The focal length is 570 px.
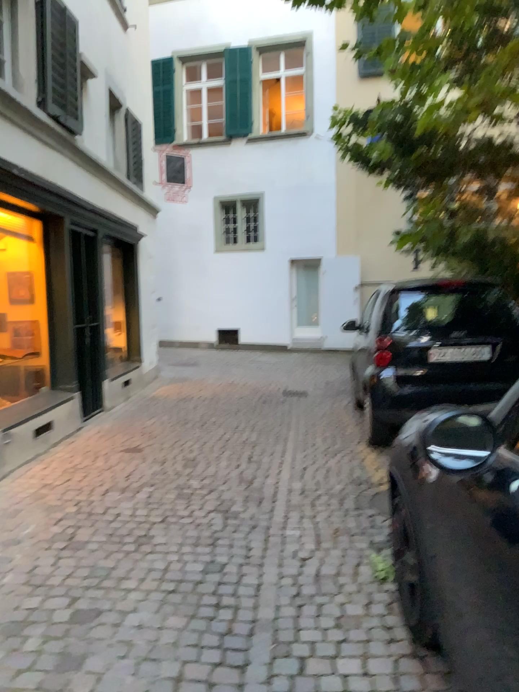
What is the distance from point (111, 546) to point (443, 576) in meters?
1.90

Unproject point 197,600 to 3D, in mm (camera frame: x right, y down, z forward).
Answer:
(-272, 1168, 2566)

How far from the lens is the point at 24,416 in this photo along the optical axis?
4.71 meters

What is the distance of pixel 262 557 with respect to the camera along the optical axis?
2.98m

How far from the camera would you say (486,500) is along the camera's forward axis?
4.54 feet

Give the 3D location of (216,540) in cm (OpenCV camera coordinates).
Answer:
(-23, 112, 317)

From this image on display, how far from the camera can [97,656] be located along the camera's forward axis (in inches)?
85.5

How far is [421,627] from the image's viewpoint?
7.52ft

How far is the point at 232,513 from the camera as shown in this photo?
3.57 metres

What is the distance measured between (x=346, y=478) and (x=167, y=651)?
224 centimetres

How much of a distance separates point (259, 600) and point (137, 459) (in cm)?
236

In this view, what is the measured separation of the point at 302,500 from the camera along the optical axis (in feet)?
12.5

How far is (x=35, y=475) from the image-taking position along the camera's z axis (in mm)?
4223

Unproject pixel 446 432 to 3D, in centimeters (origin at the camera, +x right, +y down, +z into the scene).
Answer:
(47, 23, 143)

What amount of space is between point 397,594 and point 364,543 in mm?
571

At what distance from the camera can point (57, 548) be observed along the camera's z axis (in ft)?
10.1
